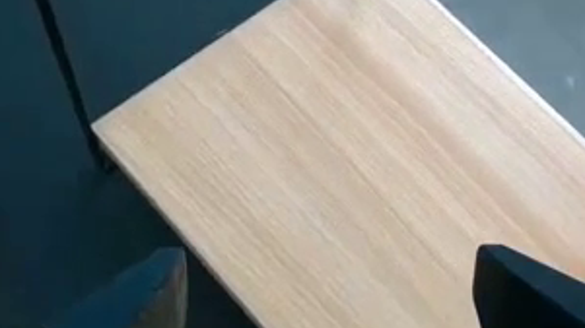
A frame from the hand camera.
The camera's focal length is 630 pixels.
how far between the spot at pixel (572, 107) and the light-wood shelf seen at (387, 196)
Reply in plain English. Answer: The spot at pixel (572, 107) and the light-wood shelf seen at (387, 196) are 1276 mm apart.
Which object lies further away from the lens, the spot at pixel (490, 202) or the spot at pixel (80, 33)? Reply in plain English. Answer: Looking at the spot at pixel (490, 202) and the spot at pixel (80, 33), the one further back is the spot at pixel (80, 33).
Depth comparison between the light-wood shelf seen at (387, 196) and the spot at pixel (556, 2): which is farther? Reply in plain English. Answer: Ranking the light-wood shelf seen at (387, 196) and the spot at pixel (556, 2) by depth, the farther comes out as the spot at pixel (556, 2).
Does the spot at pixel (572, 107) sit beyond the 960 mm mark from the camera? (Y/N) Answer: Y
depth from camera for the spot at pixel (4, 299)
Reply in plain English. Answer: The spot at pixel (4, 299) appears at a camera distance of 315 mm.
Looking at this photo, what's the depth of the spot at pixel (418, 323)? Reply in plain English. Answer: From where the picture was taken, the spot at pixel (418, 323) is about 297 mm away.
